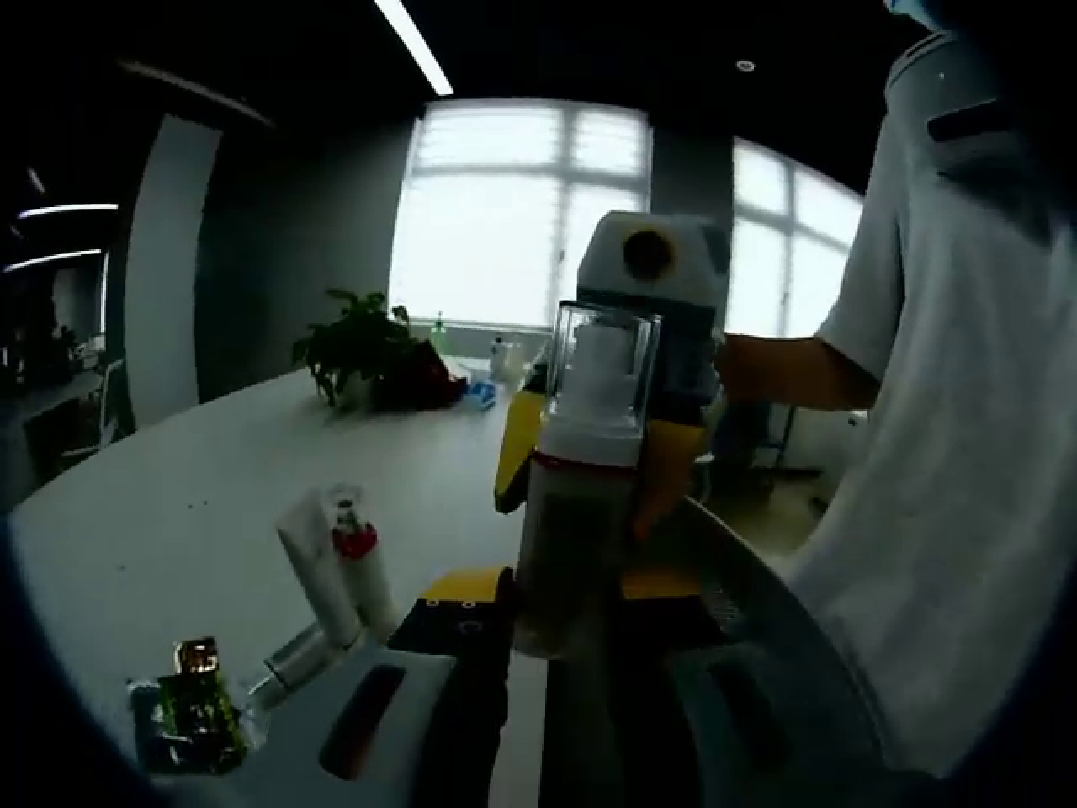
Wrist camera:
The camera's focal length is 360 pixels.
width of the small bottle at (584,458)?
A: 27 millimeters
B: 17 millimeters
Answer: A
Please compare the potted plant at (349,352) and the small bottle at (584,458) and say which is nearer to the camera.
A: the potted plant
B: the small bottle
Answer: B
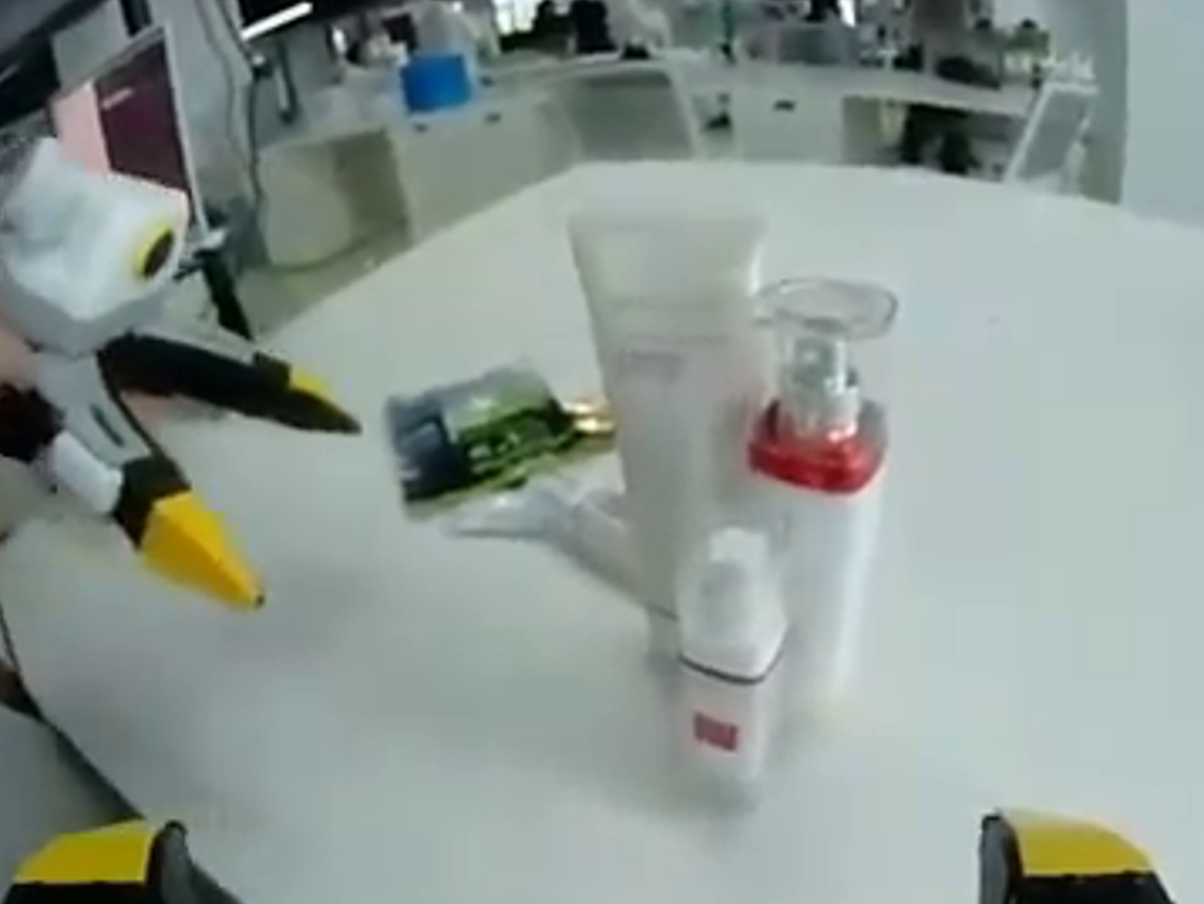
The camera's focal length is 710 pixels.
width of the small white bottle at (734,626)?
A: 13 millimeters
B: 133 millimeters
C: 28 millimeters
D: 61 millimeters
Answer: C
